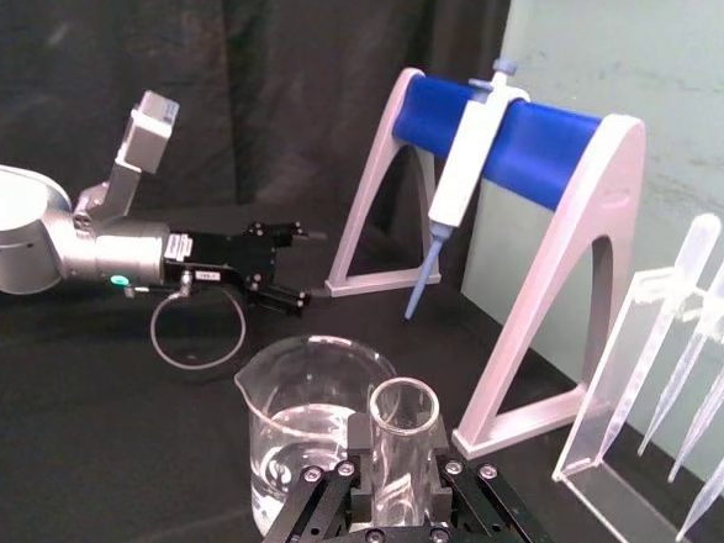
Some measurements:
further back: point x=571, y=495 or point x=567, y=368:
Point x=567, y=368
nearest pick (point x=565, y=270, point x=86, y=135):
Point x=565, y=270
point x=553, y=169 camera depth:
35.9 cm
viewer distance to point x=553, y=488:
38.8 cm
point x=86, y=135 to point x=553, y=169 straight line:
68.6 cm
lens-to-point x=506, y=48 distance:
90.5 cm
